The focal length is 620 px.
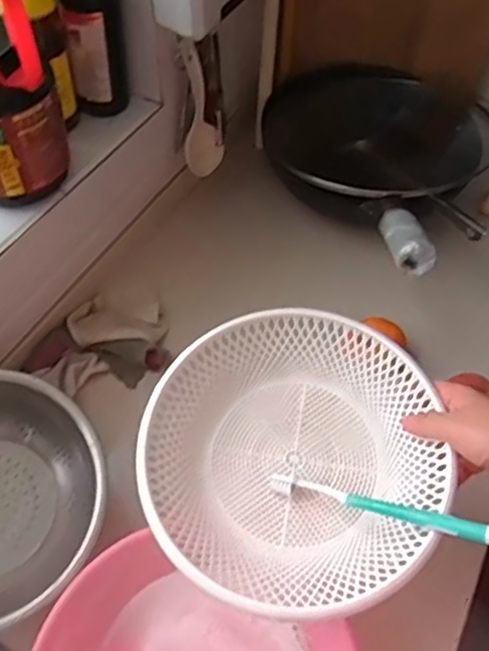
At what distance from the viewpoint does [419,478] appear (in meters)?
0.535

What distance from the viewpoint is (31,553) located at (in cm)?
61.1

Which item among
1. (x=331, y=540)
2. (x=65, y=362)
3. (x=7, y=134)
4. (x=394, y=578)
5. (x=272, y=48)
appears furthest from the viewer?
(x=272, y=48)

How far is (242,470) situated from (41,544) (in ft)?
0.694

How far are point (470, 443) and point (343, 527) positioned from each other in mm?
131

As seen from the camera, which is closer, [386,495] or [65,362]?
[386,495]

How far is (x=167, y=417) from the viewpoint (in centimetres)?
57.2

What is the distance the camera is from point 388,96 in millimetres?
910

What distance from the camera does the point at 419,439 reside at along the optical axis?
55.8cm

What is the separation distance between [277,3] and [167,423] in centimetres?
63.2

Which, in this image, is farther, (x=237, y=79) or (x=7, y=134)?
(x=237, y=79)

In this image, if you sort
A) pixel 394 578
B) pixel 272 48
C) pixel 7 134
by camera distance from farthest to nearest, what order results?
pixel 272 48, pixel 7 134, pixel 394 578

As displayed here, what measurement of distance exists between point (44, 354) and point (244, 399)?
0.938ft

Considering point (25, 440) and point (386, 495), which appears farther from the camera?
point (25, 440)

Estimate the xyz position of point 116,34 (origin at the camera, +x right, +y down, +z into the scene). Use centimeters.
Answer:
(-15.3, -35.0, 73.5)

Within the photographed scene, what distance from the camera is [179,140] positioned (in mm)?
865

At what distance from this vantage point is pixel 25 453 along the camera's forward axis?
652 mm

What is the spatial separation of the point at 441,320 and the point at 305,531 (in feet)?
1.269

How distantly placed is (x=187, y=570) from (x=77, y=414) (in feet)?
0.656

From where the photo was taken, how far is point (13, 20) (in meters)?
0.535

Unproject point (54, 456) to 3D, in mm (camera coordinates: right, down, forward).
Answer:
(-193, 133, 648)

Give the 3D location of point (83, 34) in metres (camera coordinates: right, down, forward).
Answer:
(-0.182, -0.330, 0.695)

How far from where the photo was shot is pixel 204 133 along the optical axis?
2.855ft
